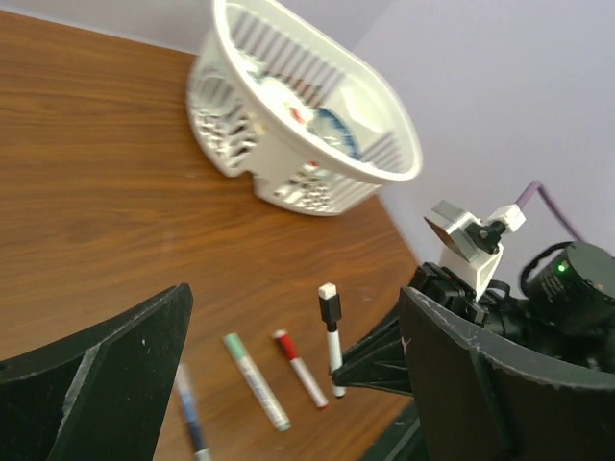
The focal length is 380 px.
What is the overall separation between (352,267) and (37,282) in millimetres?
449

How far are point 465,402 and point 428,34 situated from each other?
0.867 meters

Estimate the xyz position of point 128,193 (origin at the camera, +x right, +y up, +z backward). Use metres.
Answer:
(-0.225, 0.049, -0.452)

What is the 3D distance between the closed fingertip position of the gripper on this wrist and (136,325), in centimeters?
6.1

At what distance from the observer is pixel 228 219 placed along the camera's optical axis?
53.2 centimetres

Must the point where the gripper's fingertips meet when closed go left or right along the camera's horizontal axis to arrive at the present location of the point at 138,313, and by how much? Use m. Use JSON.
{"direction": "left", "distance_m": 0.043}

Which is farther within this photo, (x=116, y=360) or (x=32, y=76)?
(x=32, y=76)

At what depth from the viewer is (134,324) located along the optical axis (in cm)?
10.1

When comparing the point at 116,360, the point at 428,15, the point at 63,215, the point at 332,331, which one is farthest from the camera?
the point at 428,15

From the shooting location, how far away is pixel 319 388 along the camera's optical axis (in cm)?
48.3

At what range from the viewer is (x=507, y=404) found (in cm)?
6.7

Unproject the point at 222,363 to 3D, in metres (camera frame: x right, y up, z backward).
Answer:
(-0.102, -0.145, -0.418)

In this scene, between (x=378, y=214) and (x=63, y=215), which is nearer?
(x=63, y=215)

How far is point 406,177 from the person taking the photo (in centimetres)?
59.1

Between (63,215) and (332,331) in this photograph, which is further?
(63,215)

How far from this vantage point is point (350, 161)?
1.648 feet

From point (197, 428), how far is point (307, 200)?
1.290 ft

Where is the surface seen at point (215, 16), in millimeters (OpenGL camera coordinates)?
(-126, 279, -476)

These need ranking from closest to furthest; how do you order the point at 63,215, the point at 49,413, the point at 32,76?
the point at 49,413
the point at 63,215
the point at 32,76

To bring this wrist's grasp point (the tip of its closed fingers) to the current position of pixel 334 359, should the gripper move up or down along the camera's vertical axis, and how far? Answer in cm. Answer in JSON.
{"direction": "down", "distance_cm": 8.1}

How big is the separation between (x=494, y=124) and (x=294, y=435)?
0.658m

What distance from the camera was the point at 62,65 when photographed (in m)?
0.488

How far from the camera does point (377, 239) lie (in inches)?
29.59

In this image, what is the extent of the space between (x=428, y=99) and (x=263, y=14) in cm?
38.7

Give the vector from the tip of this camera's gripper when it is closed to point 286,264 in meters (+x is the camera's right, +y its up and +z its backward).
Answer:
(-0.032, -0.022, -0.411)

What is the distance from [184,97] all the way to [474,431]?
0.637 metres

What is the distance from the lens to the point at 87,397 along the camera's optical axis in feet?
0.262
